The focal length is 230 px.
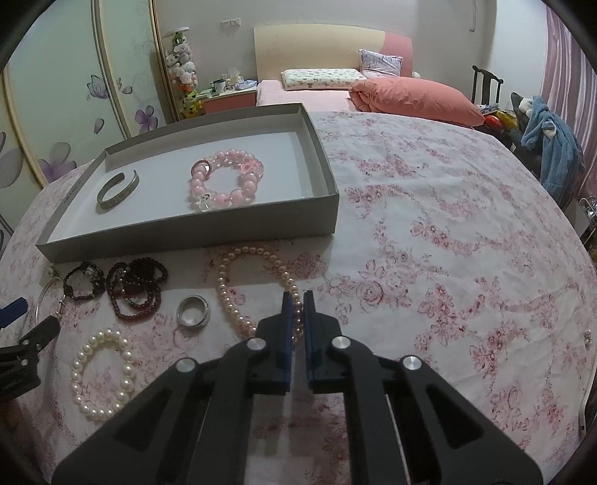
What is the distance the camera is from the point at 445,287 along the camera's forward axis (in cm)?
12.9

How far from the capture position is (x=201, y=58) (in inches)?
56.23

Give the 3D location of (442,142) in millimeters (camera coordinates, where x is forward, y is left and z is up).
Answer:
(272, -220, 154)

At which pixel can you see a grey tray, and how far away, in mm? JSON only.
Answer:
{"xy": [186, 238], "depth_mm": 146}

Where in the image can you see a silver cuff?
[117, 190]

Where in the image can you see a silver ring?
(193, 310)

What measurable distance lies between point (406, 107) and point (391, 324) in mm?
1121

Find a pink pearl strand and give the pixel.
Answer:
(258, 283)

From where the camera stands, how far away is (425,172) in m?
0.214

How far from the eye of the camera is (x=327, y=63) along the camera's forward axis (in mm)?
1572

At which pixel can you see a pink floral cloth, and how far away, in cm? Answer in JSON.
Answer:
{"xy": [447, 261], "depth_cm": 14.2}

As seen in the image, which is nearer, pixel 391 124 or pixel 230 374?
pixel 230 374

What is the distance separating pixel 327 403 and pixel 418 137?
13.24 inches

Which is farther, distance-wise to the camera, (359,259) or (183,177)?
(183,177)

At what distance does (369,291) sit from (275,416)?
0.293ft

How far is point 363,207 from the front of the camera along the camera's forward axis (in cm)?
18.0

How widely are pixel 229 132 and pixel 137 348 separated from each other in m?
0.272

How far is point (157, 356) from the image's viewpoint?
0.350 ft

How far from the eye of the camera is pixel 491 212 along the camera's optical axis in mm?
176

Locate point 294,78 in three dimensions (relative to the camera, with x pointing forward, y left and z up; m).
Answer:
(1.405, 0.020, 1.248)

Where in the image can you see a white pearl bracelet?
[102, 373]

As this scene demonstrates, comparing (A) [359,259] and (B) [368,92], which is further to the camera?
(B) [368,92]

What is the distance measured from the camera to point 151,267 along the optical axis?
14.3 cm
